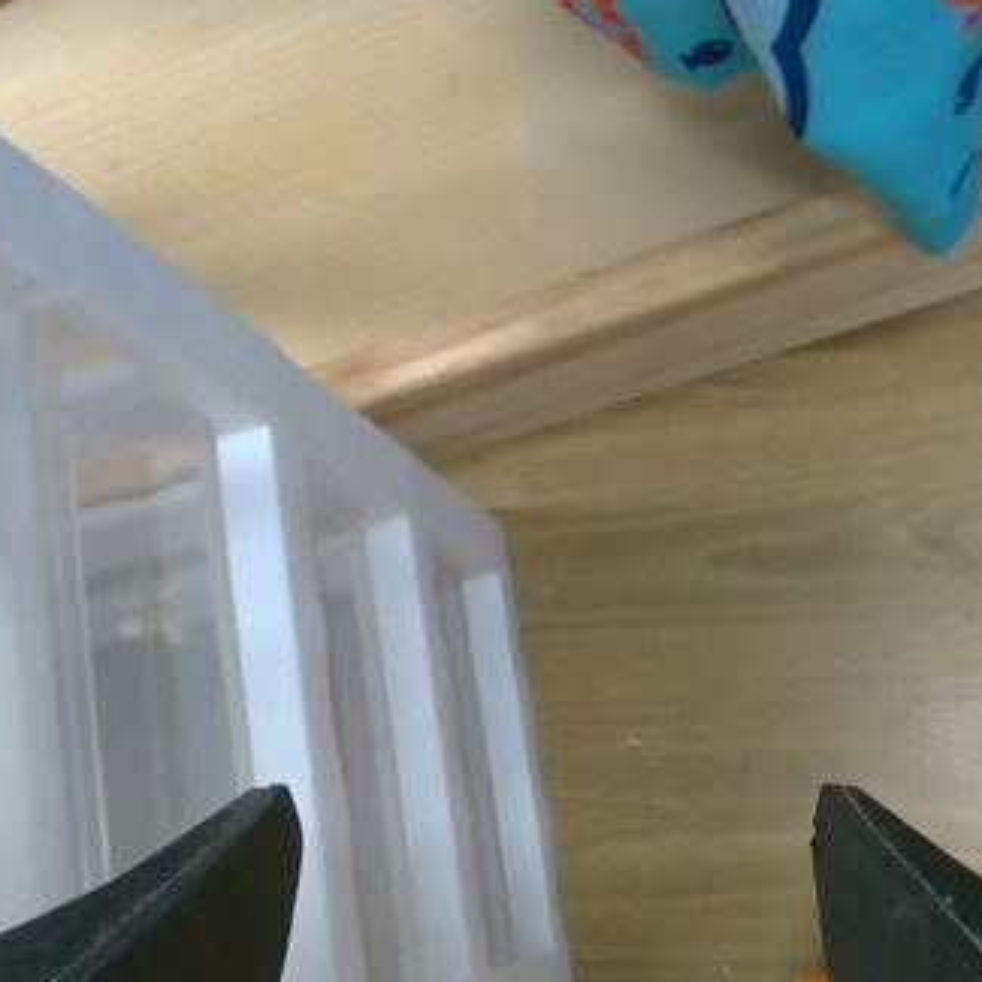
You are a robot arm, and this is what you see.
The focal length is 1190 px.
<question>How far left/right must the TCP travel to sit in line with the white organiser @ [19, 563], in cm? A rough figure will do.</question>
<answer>7 cm left.</answer>
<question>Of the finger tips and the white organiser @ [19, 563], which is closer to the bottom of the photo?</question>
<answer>The finger tips.</answer>
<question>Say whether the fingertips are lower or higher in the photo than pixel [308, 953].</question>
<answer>Higher.</answer>
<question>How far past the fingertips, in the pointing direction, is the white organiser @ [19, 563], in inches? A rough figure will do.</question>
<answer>1 in.</answer>
